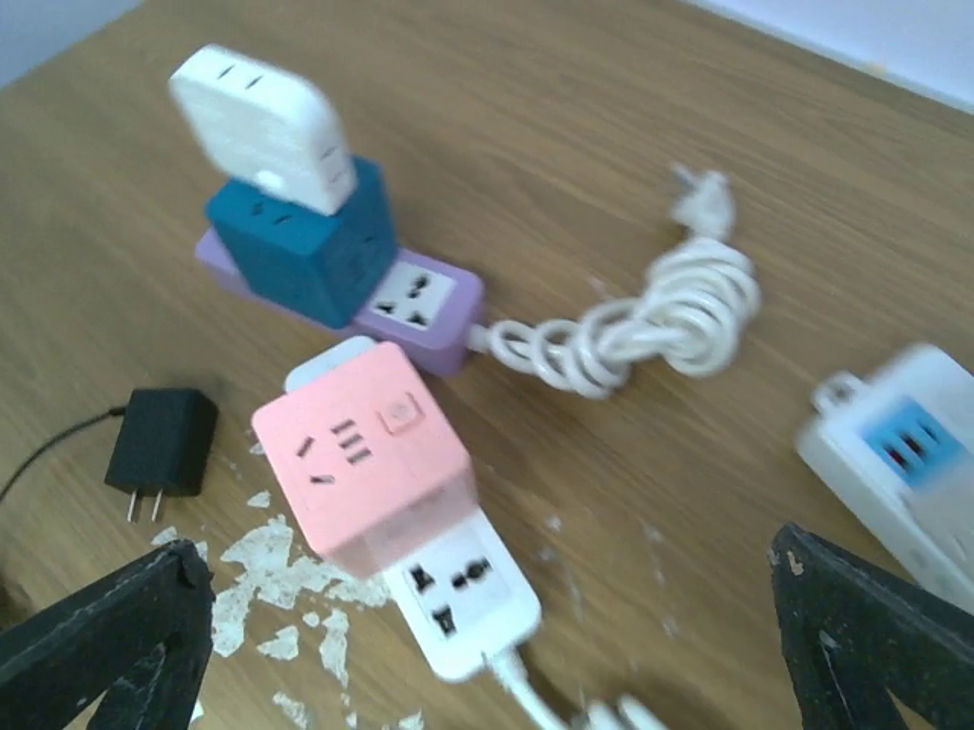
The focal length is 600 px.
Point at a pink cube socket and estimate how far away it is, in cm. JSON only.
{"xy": [370, 463], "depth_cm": 20.0}
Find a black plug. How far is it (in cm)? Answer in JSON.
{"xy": [168, 429], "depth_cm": 28.0}
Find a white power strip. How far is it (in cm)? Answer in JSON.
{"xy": [888, 441], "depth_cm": 25.6}
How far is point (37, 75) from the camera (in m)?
0.451
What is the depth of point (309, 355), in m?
0.325
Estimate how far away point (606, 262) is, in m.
0.344
